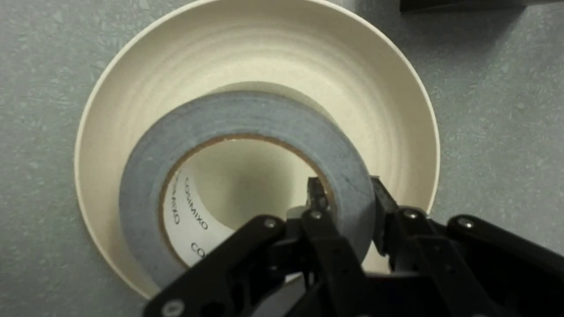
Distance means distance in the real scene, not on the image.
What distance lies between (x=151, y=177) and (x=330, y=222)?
8.5 centimetres

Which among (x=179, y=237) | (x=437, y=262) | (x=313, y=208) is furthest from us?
(x=179, y=237)

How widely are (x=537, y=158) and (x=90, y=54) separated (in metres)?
0.363

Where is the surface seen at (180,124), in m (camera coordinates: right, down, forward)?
(-0.045, -0.016, 0.143)

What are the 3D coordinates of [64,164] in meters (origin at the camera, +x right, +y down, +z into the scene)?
(-0.163, 0.003, 0.241)

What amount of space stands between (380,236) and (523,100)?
0.677ft

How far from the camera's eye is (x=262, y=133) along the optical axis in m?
0.141

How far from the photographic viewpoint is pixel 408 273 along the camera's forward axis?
0.342 ft

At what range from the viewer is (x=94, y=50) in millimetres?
218

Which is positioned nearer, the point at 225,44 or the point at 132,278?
the point at 225,44

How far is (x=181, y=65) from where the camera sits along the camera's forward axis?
0.219 metres

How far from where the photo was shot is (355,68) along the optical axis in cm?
22.8

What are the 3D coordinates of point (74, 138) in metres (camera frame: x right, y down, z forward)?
(-0.152, -0.015, 0.236)

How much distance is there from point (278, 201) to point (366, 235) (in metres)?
0.113

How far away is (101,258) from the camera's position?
0.885 feet

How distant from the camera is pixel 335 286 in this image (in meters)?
0.081

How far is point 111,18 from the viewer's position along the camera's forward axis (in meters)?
0.213

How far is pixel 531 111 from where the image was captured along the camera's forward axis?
0.267m

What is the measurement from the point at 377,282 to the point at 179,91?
7.36 inches

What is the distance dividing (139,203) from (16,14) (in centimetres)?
16.2

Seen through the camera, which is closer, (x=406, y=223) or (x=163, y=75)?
(x=406, y=223)

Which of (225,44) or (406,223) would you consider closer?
(406,223)

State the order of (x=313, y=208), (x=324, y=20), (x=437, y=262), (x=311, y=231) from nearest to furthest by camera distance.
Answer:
(x=437, y=262), (x=311, y=231), (x=313, y=208), (x=324, y=20)
